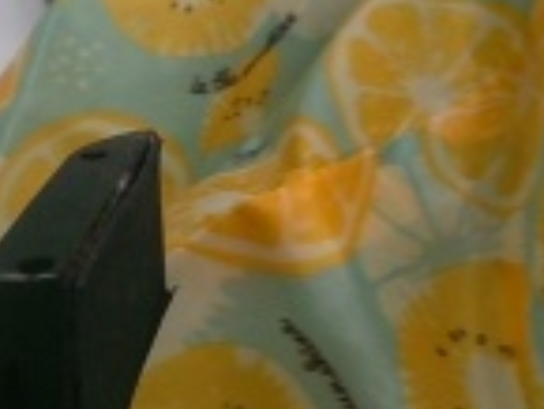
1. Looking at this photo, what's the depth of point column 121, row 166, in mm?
92 millimeters.
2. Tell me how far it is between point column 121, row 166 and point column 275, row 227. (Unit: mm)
52 millimeters.
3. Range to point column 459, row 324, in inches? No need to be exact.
5 inches.
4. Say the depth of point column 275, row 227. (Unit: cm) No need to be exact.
14 centimeters.
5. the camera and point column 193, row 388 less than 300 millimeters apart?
Yep.
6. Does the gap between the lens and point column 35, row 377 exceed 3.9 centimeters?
Yep.
